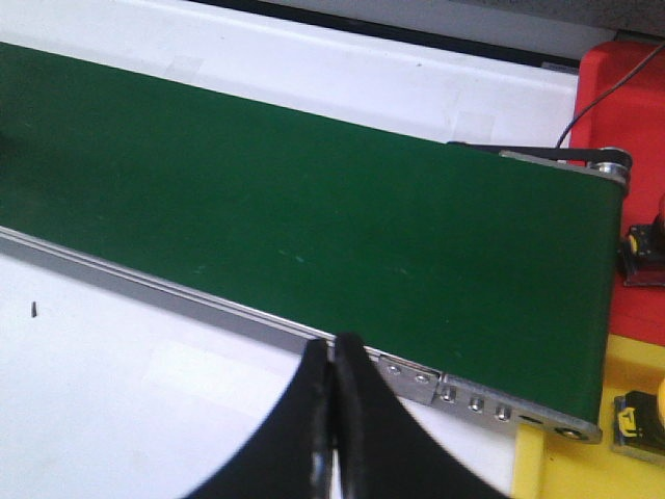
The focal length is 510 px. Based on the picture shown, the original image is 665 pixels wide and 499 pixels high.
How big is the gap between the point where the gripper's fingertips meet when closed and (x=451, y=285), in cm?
18.6

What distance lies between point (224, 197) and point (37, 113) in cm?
16.8

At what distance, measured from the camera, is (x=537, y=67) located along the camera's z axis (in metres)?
0.466

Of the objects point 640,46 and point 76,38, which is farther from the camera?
point 76,38

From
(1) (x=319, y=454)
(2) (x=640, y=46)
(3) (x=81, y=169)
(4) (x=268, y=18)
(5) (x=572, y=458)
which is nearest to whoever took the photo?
(1) (x=319, y=454)

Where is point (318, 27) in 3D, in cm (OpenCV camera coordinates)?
(-1.1, -20.6, 50.5)

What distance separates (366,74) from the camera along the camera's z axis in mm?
470

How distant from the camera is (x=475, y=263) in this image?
0.970ft

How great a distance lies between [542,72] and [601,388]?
0.989 ft

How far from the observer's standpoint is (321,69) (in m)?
0.477

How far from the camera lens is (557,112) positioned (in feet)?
1.420

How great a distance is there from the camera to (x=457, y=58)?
0.471 metres

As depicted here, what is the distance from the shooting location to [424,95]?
1.483 ft

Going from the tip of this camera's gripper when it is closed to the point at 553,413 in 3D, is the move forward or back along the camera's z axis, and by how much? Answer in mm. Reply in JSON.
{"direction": "forward", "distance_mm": 136}

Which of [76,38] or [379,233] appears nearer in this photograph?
[379,233]

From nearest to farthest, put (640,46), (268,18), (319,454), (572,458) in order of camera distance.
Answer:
(319,454) < (572,458) < (640,46) < (268,18)

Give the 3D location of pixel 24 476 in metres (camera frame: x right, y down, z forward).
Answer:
(-0.191, 0.150, 0.323)

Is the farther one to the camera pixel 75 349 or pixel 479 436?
pixel 75 349

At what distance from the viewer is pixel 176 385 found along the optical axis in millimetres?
344

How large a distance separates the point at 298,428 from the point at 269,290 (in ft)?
0.729

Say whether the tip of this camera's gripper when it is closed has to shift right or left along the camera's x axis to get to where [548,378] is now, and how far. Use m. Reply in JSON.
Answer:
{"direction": "right", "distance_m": 0.108}

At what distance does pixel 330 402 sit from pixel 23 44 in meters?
0.582

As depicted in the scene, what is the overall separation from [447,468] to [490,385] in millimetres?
212

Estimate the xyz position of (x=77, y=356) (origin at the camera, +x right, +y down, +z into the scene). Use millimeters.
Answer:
(-175, 82, 359)

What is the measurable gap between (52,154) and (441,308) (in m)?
0.282

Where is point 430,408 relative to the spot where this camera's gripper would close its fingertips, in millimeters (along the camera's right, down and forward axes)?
(61, 76, 210)

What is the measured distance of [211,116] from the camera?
1.196 feet
